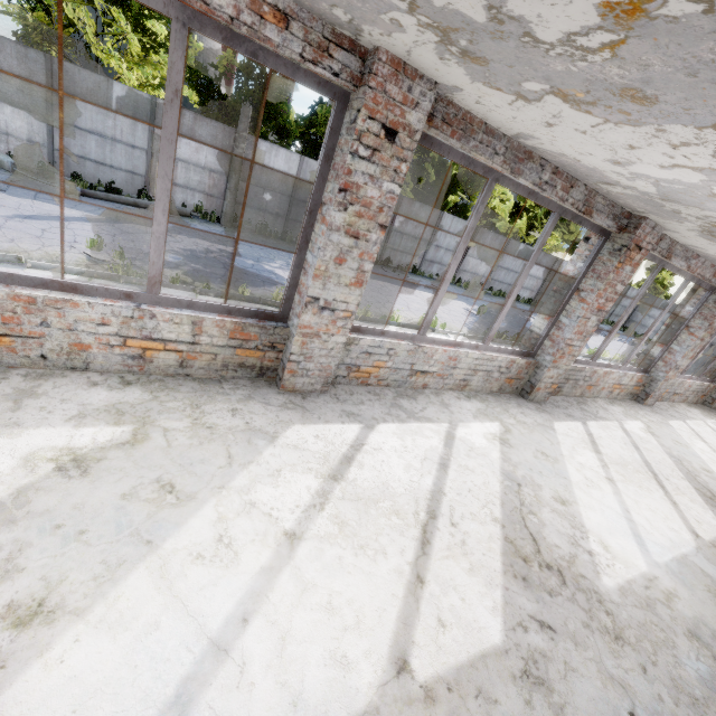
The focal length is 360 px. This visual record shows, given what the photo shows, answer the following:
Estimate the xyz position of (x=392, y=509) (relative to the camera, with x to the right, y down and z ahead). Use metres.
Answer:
(0.29, 1.29, 3.05)

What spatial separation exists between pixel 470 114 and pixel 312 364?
2.93 m

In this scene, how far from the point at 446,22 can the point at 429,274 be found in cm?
2075

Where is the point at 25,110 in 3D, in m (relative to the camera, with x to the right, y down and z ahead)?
(-11.32, -8.43, 12.17)

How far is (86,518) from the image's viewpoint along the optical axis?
217cm

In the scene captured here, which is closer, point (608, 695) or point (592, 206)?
point (608, 695)

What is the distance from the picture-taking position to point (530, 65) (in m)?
2.13

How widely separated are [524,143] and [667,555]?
4.61 metres

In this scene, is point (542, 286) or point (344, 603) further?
point (542, 286)

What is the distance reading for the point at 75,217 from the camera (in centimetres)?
1023

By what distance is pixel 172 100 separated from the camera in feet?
8.59

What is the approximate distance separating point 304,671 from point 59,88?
17995mm

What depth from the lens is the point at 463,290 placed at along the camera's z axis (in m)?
22.4

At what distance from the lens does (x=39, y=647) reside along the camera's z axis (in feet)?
5.34

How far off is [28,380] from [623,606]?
527 cm

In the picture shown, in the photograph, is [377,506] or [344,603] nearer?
[344,603]

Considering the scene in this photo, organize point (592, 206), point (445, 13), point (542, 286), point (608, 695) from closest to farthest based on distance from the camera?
1. point (445, 13)
2. point (608, 695)
3. point (592, 206)
4. point (542, 286)

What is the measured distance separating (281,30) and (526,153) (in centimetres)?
275

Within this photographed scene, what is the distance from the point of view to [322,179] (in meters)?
3.32

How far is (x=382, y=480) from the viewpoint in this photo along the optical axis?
10.9ft

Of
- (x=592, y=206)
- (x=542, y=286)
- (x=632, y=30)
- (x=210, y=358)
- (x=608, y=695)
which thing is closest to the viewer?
(x=632, y=30)

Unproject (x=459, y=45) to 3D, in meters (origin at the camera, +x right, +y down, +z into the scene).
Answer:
(0.63, -1.94, 2.22)

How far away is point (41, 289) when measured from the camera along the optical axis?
114 inches
